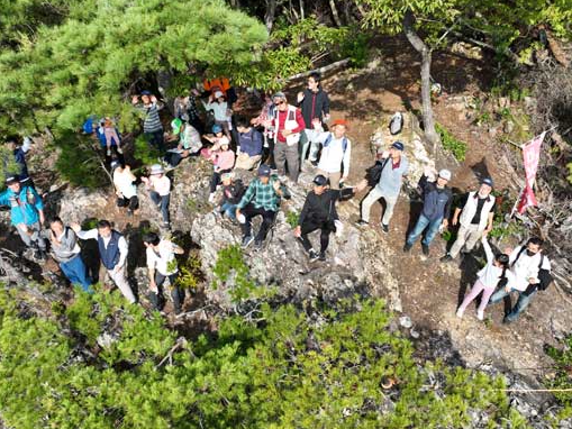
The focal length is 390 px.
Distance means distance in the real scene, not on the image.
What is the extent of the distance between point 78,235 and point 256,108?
7.54m

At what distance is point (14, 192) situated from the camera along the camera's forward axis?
8002 mm

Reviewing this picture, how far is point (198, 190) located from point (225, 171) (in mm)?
1513

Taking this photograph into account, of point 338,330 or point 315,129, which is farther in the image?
point 315,129

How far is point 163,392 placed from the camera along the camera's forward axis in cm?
508

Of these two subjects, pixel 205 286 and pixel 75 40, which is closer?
pixel 75 40

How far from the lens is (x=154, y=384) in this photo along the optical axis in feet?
16.3

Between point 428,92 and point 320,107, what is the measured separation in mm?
3224

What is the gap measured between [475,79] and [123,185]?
11.4 meters

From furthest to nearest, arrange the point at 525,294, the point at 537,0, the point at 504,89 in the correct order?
the point at 504,89, the point at 537,0, the point at 525,294

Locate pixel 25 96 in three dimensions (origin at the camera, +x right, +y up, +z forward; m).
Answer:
(-4.21, 1.92, 6.15)

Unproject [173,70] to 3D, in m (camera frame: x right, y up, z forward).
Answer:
(-2.75, 3.53, 9.34)

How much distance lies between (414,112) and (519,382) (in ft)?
24.7

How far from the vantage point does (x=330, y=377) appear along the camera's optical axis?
17.7 ft

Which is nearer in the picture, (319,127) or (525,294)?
(525,294)

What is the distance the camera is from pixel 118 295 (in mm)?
6247

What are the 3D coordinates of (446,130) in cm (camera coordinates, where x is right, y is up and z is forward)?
(479, 250, 1156)

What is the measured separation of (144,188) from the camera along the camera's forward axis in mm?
10443

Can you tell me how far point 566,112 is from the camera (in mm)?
11552

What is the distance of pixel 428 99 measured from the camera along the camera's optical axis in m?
10.3

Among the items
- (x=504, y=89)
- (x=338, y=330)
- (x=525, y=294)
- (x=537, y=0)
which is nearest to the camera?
(x=338, y=330)

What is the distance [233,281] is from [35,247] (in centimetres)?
464

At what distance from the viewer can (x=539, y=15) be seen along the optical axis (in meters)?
9.18
